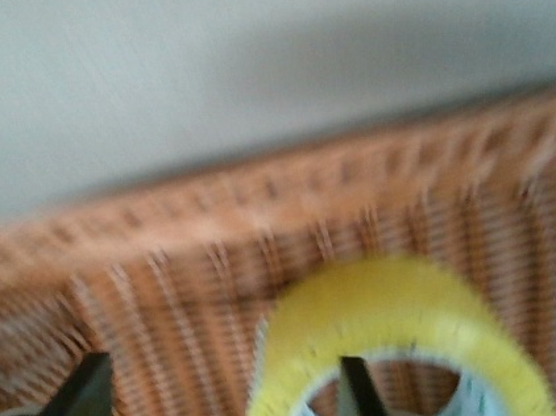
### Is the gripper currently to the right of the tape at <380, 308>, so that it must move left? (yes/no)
No

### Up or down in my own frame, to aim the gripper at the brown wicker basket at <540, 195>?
Up

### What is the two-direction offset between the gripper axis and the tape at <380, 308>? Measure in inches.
Right by 2.1 inches, up by 1.0 inches

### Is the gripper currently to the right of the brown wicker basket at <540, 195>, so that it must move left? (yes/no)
No

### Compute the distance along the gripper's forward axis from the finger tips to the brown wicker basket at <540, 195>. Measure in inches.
1.9 inches

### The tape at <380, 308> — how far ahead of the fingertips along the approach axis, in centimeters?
1.4 centimeters

